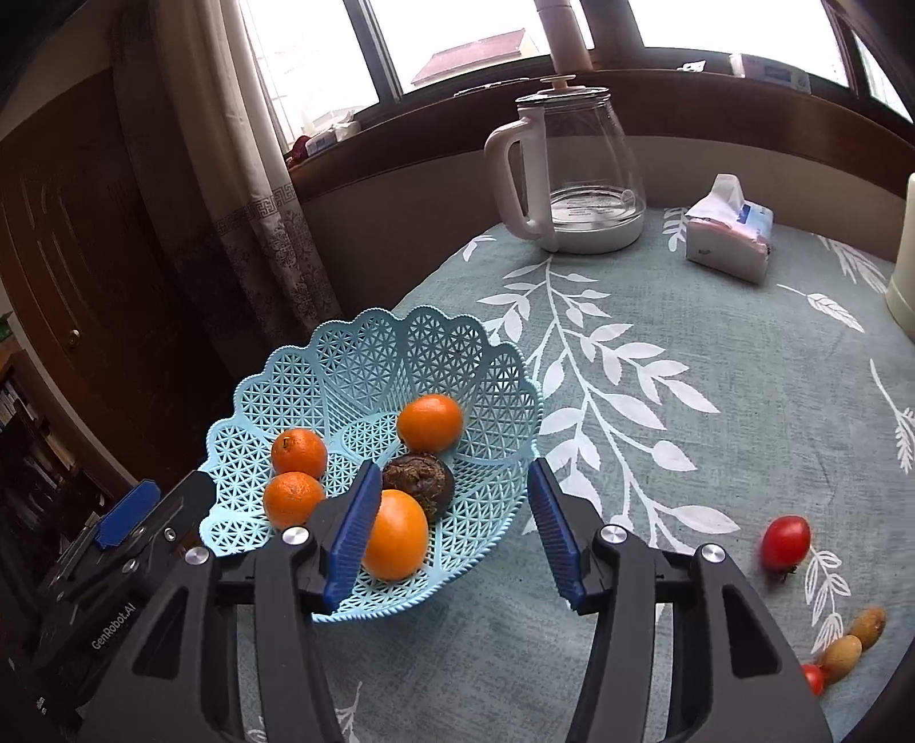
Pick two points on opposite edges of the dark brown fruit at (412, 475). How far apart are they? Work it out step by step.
Real size ~ 4.2 cm
Opposite edges: (393, 459), (449, 505)
Size in pixels = sqrt((449 - 393)**2 + (505 - 459)**2) = 72 px
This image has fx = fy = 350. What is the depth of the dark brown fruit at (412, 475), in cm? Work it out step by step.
Distance from the camera = focal length * real size / size in pixels = 350 * 4.2 / 72 = 20.4 cm
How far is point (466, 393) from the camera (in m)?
0.24
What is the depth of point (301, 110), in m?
0.80
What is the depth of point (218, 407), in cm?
140.0
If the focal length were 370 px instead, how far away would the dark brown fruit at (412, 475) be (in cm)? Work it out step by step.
Distance from the camera = focal length * real size / size in pixels = 370 * 4.2 / 72 = 21.6 cm
